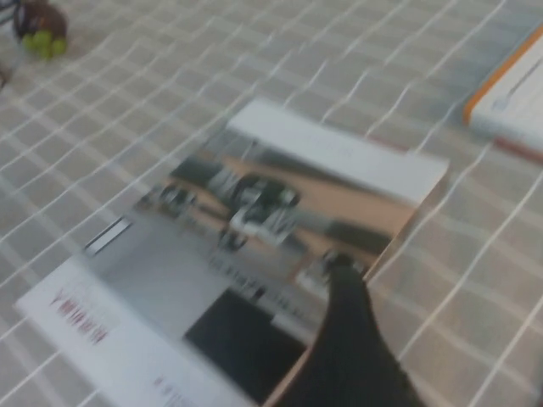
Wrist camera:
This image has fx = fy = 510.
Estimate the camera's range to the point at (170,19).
0.696 m
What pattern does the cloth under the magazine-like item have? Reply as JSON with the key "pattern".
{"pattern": "checked grid of pale lines"}
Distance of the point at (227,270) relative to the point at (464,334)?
0.172 m
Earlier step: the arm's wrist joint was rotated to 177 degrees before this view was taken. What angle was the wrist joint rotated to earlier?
The wrist joint was rotated to 177 degrees.
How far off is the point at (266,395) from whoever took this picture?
0.321 m
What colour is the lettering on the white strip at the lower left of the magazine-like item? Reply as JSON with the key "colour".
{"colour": "red"}
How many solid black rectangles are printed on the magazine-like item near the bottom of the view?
Just one
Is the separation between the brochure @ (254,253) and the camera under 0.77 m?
yep
